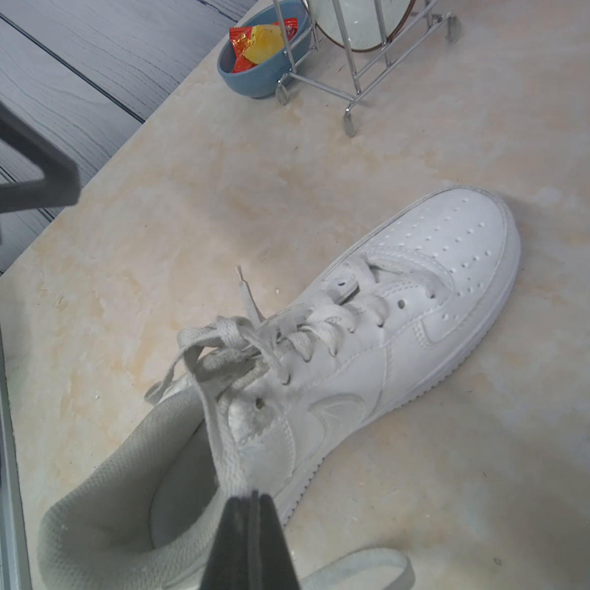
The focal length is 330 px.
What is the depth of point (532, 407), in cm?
17.0
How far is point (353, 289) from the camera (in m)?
0.17
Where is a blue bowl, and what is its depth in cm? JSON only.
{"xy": [253, 82], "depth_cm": 36.9}
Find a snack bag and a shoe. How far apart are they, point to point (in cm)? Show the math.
Snack bag: at (257, 42), depth: about 37.8 cm
Shoe: at (300, 375), depth: about 13.6 cm
Difference in the image plane: about 31.5 cm
Depth difference = 37.8 - 13.6 = 24.2 cm
Straight-line distance = sqrt(difference in the image plane^2 + depth difference^2) = sqrt(31.5^2 + 24.2^2) = 39.7 cm
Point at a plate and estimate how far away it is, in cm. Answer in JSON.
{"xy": [355, 23], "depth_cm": 29.5}
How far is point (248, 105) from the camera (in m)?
0.41
